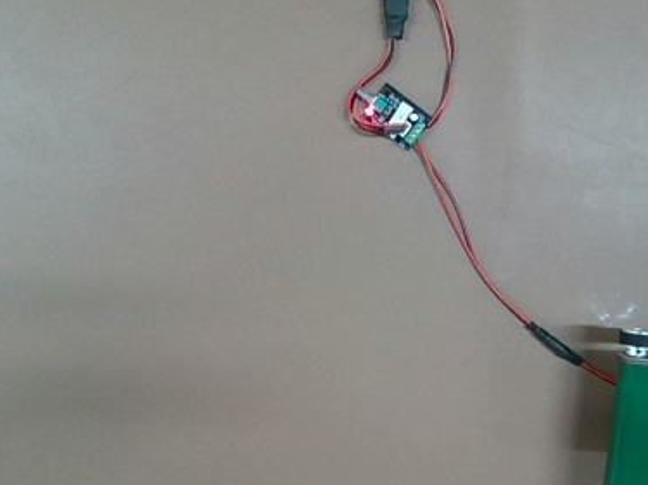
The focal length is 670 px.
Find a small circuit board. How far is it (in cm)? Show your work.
Pixel: (389, 109)
Edges: (370, 97), (420, 134)
Size in the image = sqrt((420 - 370)^2 + (134 - 97)^2) = 62 px
True size: about 5.2 cm
Depth = focal length * true size / size in the image = 670 * 5.2 / 62 = 56.2 cm
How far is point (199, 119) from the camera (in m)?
0.57
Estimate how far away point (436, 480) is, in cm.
62.1
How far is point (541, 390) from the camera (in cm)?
61.1
